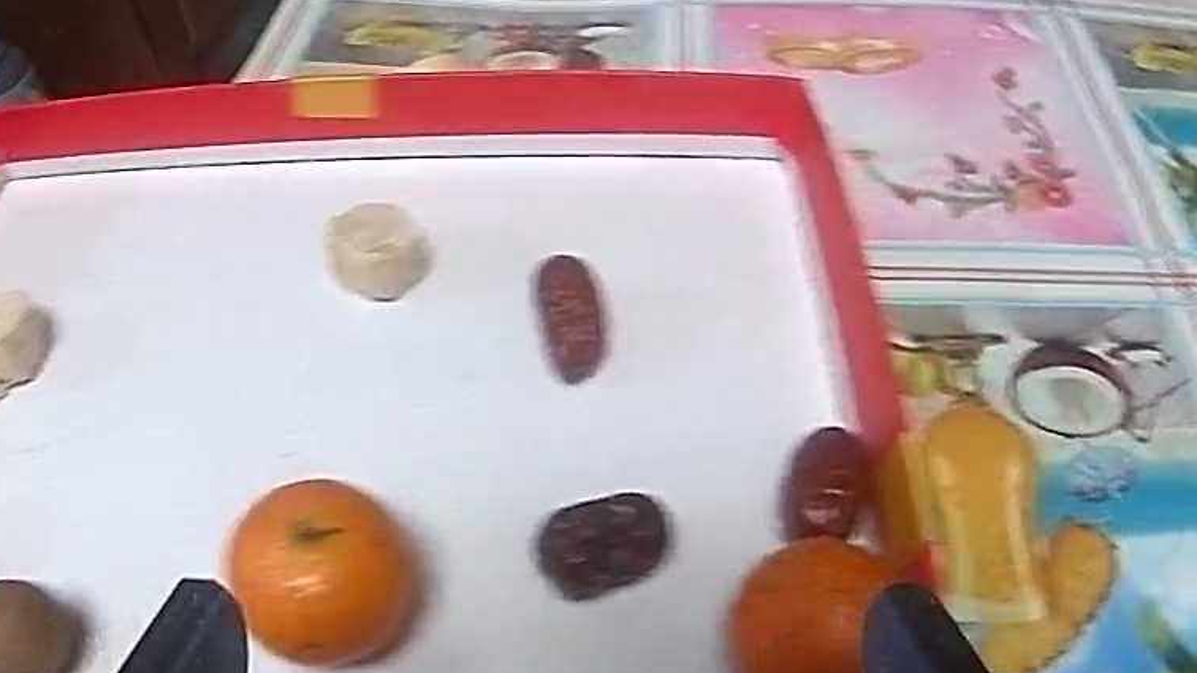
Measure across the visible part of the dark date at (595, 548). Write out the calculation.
True size ≈ 2.7 cm
Endpoints: (537, 568), (669, 524)
Size in pixels = √((669 − 537)² + (568 − 524)²) = 139 px
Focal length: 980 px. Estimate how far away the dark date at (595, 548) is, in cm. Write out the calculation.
Depth = focal length × true size / size in pixels = 980 × 2.7 / 139 = 19.0 cm
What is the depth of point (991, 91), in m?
0.299
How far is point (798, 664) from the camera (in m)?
0.152
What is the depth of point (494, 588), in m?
0.190
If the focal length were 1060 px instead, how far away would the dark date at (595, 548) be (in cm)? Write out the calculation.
Depth = focal length × true size / size in pixels = 1060 × 2.7 / 139 = 20.6 cm
